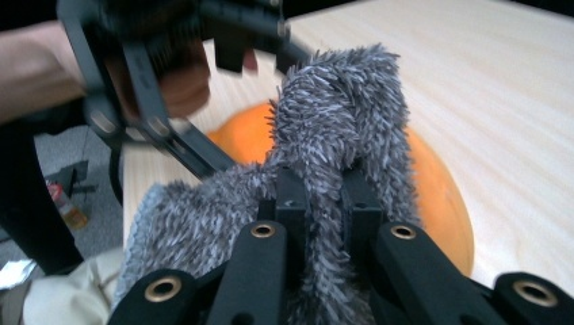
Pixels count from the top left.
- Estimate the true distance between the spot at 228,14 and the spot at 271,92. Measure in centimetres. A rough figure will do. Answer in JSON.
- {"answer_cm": 20}
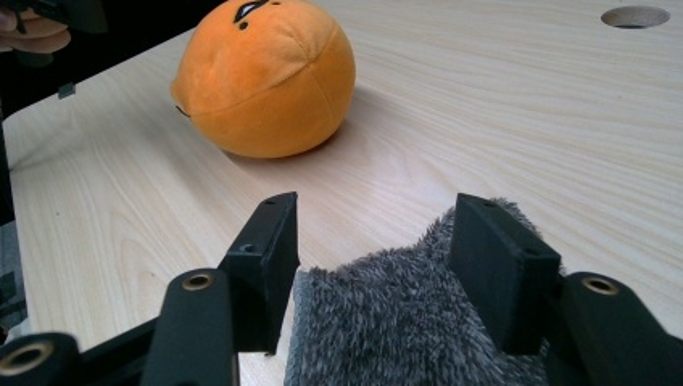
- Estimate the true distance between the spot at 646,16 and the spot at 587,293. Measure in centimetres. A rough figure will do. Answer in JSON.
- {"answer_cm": 38}
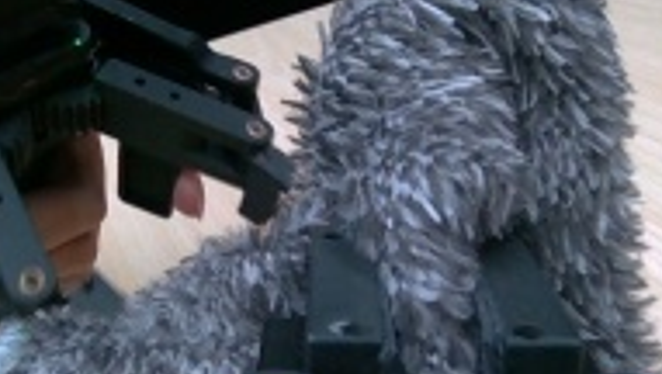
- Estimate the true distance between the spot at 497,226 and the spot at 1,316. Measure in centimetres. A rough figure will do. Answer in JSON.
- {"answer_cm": 12}
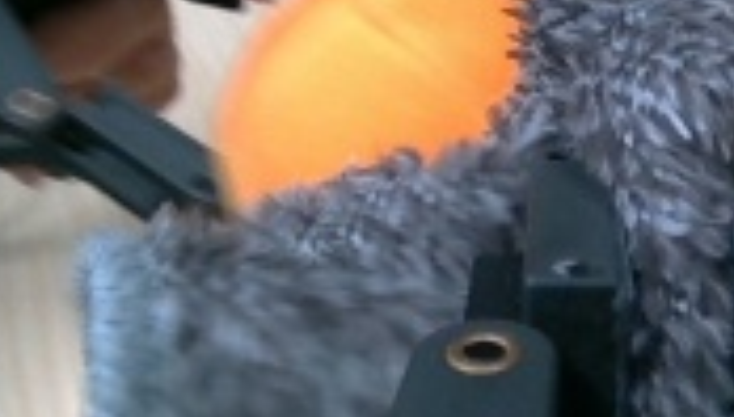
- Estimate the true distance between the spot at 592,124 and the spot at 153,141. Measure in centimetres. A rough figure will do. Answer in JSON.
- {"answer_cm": 10}
